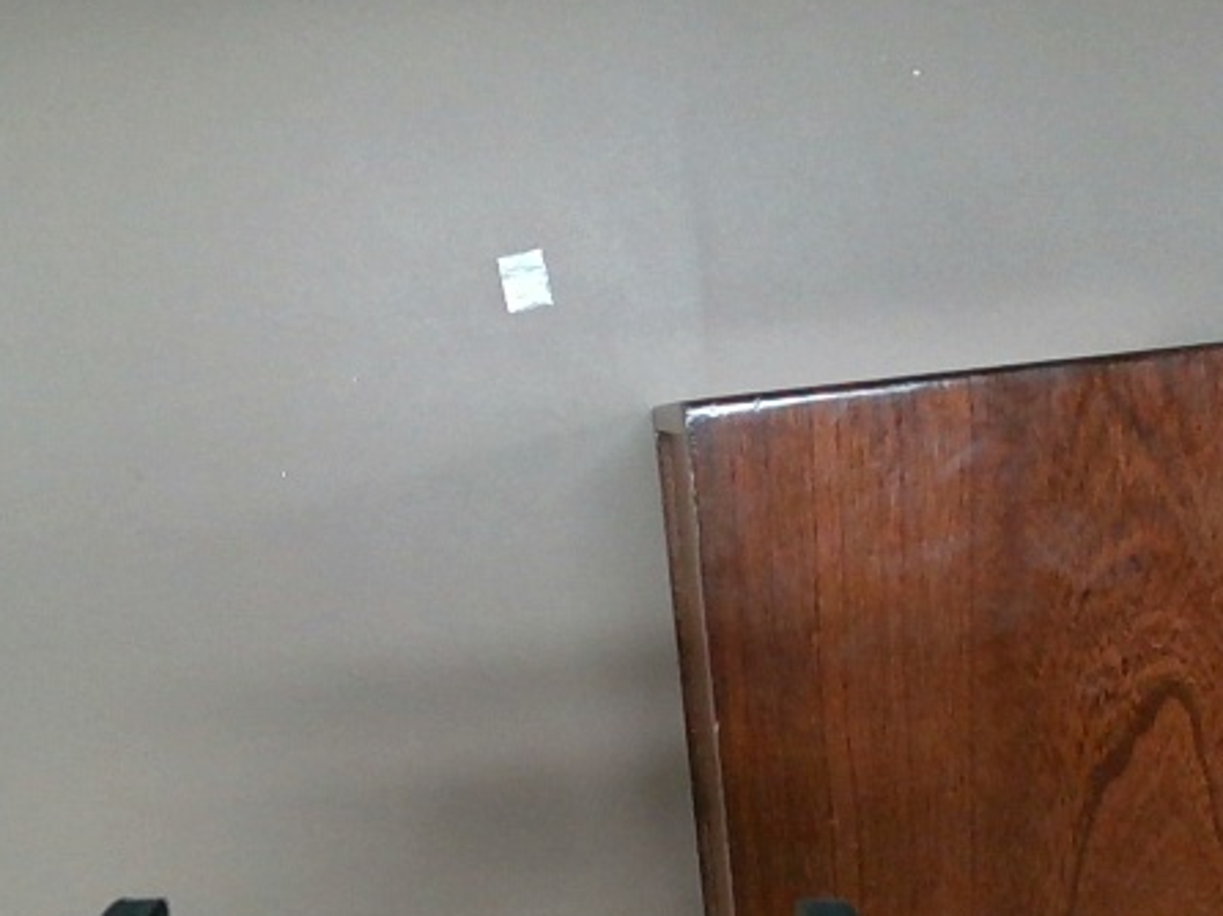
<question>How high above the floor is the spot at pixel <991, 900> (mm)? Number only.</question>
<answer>210</answer>
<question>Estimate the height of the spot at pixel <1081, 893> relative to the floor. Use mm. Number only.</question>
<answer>210</answer>
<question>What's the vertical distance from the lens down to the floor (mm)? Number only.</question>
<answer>572</answer>
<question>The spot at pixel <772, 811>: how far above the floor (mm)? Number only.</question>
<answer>210</answer>
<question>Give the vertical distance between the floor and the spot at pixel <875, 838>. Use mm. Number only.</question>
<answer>210</answer>
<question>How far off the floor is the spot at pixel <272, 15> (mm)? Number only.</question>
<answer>0</answer>
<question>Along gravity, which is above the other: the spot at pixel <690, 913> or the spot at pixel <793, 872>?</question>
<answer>spot at pixel <793, 872></answer>
